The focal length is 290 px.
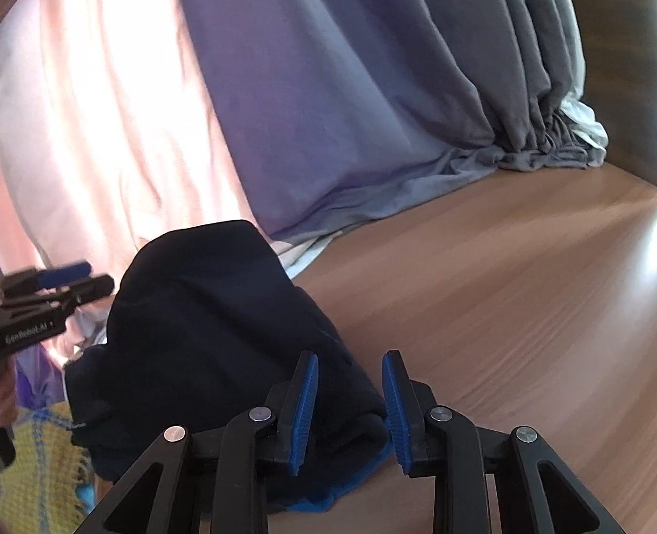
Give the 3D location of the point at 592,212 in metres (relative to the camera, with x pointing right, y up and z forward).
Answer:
(0.461, 0.104, 0.342)

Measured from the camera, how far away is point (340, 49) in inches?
11.94

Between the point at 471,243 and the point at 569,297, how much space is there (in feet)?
0.561

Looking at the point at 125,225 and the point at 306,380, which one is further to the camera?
the point at 125,225

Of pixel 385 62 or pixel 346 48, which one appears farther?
pixel 385 62

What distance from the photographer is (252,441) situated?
6.3cm

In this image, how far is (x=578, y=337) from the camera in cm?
21.8

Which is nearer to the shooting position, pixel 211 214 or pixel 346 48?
pixel 346 48

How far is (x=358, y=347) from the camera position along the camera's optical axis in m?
0.327

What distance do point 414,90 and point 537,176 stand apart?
320mm

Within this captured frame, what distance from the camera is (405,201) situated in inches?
20.06

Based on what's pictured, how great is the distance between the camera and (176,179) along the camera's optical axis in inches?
12.66

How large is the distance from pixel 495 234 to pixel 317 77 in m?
0.343

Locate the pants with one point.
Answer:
(214, 324)

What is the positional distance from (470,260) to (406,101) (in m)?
0.313

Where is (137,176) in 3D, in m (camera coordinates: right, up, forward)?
(-0.247, 0.118, 0.298)

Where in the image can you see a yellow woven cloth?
(39, 464)

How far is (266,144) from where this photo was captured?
39.2cm

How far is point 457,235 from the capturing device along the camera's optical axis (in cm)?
41.7
